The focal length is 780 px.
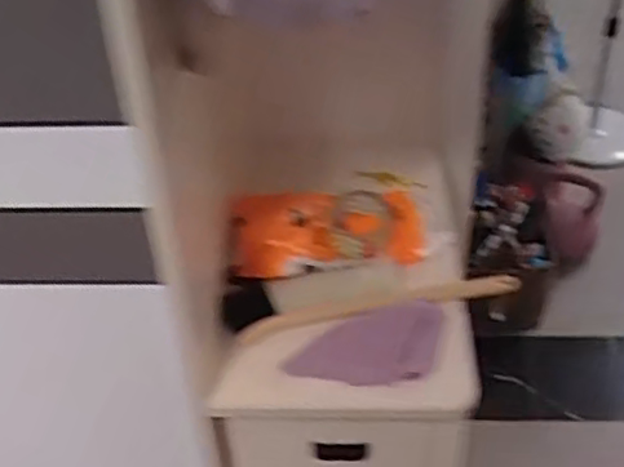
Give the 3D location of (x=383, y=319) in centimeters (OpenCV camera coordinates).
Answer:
(8.9, 10.8, 97.5)

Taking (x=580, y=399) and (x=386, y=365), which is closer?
(x=386, y=365)

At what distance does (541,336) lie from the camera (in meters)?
2.024

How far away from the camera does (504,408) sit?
1865 mm

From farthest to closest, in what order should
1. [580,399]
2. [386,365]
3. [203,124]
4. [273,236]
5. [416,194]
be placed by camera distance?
[580,399] > [203,124] > [416,194] > [273,236] > [386,365]

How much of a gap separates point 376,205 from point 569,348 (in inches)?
44.50

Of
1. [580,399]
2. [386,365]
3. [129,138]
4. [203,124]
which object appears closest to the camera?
[129,138]

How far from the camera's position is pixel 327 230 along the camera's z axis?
3.566 feet

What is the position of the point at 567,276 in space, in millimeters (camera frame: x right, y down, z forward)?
(688, 116, 2083)

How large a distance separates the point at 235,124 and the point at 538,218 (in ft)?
3.191

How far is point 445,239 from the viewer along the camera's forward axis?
43.99 inches

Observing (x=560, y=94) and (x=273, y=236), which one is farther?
(x=560, y=94)

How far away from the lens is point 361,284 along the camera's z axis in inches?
40.39

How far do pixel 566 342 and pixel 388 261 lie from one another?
1.149 m

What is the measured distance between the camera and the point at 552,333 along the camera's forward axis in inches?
79.04

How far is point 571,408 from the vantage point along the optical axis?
193.6 centimetres

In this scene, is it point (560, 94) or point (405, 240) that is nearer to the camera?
point (405, 240)

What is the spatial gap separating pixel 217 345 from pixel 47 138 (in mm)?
342

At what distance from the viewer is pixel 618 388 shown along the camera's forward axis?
201.3 centimetres

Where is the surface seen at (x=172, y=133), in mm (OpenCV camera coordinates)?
(-236, -169, 1316)

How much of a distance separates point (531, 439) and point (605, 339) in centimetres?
51.3

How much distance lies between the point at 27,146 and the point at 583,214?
1693 millimetres

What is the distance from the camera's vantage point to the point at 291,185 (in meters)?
1.511
